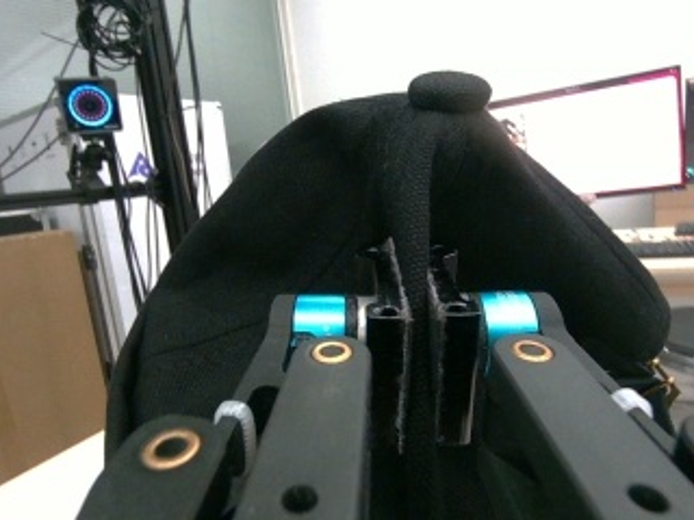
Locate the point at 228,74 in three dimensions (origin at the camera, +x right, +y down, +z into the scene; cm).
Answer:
(-76.9, -121.0, 307.7)

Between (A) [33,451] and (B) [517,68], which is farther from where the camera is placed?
(B) [517,68]

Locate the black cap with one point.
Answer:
[404,217]

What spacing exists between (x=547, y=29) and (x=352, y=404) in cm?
291.4

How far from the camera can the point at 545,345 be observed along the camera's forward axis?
7.3 cm

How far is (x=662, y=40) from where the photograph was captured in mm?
2226

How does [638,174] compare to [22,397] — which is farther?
[22,397]

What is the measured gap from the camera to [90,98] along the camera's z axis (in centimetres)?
114.1

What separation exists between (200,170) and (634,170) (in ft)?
4.411

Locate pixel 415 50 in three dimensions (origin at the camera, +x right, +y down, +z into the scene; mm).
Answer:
(421, -1284, 2876)

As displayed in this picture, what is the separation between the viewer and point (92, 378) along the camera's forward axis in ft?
6.256

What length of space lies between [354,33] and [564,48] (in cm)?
130.7

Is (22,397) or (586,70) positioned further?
(586,70)

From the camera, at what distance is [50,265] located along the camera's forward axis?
5.808ft

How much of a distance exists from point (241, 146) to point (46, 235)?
1646mm

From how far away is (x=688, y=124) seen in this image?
143.3 centimetres

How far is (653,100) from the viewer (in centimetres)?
138.7

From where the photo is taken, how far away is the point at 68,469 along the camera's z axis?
24.31 inches
